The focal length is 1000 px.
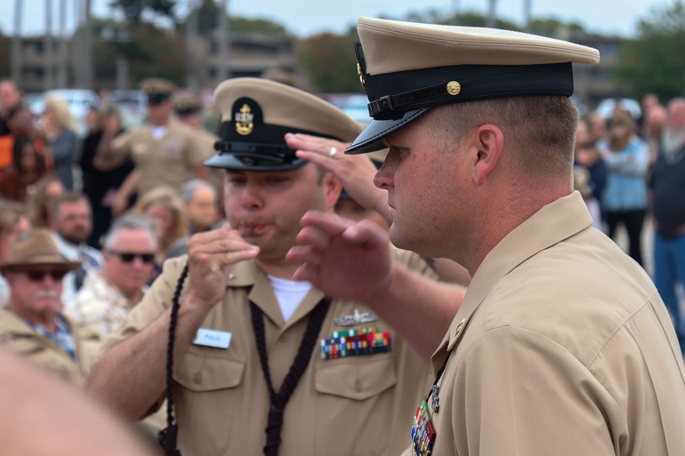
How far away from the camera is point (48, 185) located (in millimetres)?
7594

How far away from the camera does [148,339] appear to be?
2693 mm

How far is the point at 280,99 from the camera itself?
307 centimetres

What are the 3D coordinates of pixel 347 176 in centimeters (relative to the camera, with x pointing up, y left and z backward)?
(14, -1, -272)

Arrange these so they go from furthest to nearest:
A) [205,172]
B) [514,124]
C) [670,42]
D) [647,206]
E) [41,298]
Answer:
[670,42], [647,206], [205,172], [41,298], [514,124]

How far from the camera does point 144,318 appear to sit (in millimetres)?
2870

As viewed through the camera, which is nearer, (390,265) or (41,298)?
(390,265)

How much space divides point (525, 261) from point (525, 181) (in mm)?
159

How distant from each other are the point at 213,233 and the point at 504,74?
995 mm

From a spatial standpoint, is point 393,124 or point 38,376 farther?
point 393,124

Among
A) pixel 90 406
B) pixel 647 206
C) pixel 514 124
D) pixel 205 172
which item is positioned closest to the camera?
pixel 90 406

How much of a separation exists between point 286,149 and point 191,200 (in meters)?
5.07

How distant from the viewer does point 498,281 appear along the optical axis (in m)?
1.86

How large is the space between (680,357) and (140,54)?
210 feet

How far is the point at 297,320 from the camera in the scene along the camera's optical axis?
9.33 feet

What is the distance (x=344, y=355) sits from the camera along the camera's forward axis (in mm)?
2782

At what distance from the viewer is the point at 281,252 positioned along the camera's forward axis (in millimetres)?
2968

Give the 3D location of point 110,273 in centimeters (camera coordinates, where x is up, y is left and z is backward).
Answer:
(-27, 139, -600)

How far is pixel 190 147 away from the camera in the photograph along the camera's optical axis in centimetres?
981

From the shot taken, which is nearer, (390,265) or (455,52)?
(455,52)

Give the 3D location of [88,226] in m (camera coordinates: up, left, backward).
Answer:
(0.01, 1.85, -7.30)

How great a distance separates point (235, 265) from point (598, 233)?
50.9 inches

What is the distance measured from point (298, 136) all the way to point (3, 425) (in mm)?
2211
